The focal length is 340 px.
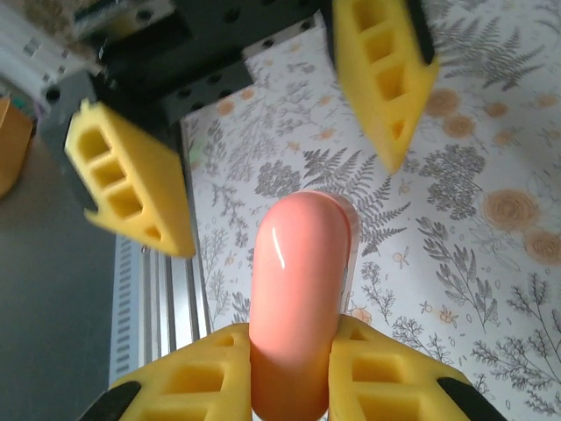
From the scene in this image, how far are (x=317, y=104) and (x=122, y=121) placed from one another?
1.184 feet

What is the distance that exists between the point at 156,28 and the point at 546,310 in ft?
1.033

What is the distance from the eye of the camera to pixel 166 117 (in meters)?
0.165

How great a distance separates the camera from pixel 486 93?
0.364 meters

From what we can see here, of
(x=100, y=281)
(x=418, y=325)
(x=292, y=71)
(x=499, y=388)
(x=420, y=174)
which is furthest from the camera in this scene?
(x=292, y=71)

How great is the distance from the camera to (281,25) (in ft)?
0.485

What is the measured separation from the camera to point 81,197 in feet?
0.414

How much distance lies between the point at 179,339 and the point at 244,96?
35.3 centimetres

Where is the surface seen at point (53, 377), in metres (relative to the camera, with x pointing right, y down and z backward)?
(-0.275, 0.200, -0.406)

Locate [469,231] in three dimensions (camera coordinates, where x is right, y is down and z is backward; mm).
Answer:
(166, 19, -304)

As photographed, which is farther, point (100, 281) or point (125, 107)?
point (100, 281)

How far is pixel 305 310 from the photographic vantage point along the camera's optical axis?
0.074 metres

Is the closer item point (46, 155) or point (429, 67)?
point (429, 67)

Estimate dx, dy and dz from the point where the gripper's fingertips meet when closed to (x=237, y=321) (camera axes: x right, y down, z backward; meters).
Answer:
(-0.047, 0.078, -0.256)

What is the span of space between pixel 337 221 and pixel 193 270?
0.354 metres

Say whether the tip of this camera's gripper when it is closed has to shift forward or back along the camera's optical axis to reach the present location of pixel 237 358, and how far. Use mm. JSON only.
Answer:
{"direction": "back", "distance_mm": 21}

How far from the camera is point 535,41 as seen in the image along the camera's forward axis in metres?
0.371

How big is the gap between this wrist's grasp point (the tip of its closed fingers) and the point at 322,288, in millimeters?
28

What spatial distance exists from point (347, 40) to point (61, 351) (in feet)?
1.593

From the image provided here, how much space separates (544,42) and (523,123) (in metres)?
0.112

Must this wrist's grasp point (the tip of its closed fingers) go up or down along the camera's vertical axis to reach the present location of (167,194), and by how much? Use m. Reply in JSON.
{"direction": "up", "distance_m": 0.042}

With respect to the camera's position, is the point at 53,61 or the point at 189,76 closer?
the point at 189,76

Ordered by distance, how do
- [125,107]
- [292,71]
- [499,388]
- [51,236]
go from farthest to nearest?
[51,236]
[292,71]
[499,388]
[125,107]

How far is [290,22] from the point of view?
14.8 cm

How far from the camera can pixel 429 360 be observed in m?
0.070

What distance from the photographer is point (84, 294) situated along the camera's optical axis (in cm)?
45.3

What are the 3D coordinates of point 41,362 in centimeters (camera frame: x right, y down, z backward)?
(-30.3, 19.1, -42.5)
